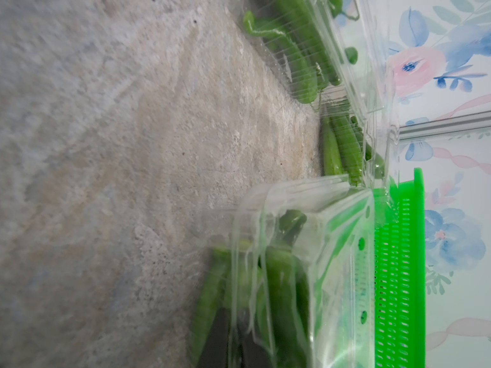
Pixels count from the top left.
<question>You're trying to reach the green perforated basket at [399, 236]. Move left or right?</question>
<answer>right</answer>
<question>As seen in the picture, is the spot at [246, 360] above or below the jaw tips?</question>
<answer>below</answer>
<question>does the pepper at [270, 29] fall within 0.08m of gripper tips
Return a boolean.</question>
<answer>false</answer>
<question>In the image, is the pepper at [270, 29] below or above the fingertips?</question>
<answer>above</answer>
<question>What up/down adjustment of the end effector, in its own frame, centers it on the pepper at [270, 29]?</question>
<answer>up: 12cm</answer>
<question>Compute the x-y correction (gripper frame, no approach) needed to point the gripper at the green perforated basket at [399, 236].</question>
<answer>right: 23cm; down: 10cm</answer>
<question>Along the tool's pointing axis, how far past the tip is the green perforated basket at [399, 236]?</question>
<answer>18cm</answer>
